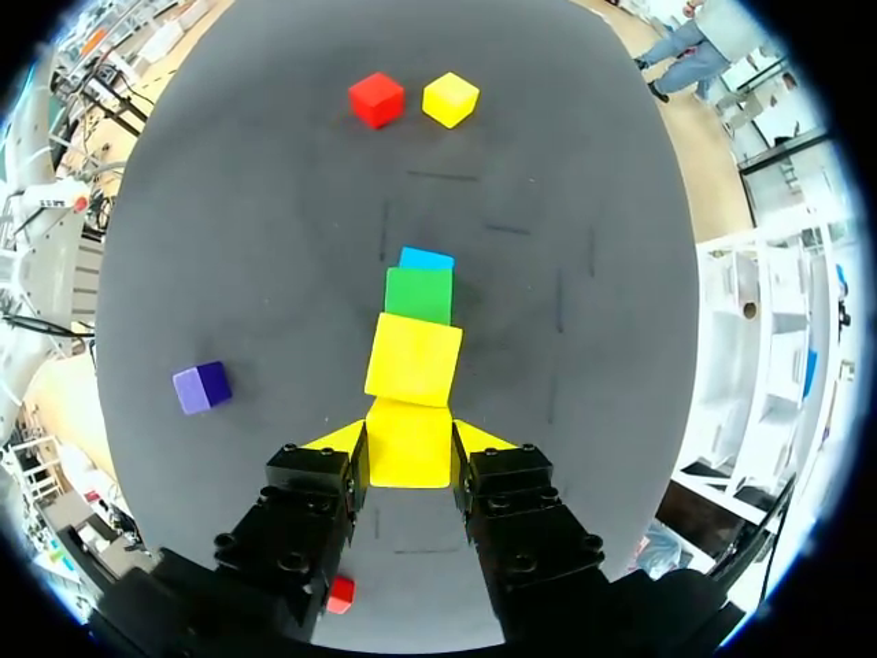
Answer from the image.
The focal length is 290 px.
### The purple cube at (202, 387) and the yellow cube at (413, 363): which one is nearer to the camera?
The yellow cube

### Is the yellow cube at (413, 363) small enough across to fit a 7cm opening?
Yes

